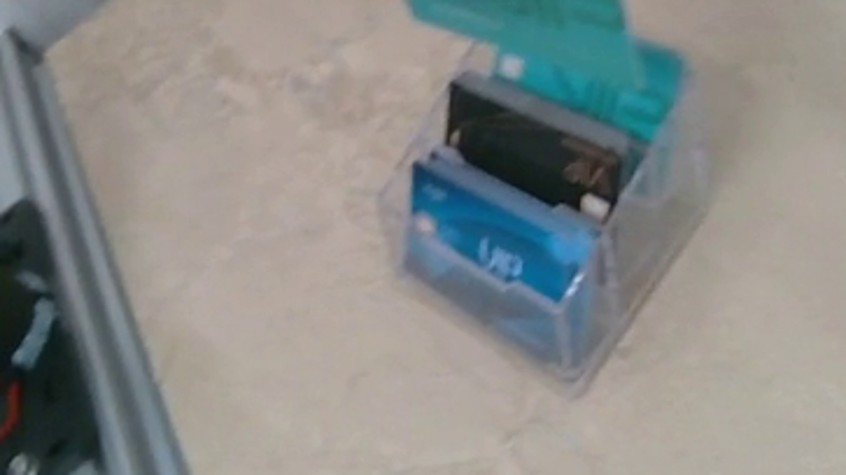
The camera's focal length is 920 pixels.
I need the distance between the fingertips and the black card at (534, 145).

10.7in

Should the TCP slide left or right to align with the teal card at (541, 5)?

right

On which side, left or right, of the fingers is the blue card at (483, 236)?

right

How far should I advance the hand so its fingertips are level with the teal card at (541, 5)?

7.0in

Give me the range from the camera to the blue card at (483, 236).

14.4in

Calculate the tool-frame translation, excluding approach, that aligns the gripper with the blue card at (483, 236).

right 1.1in, down 5.5in

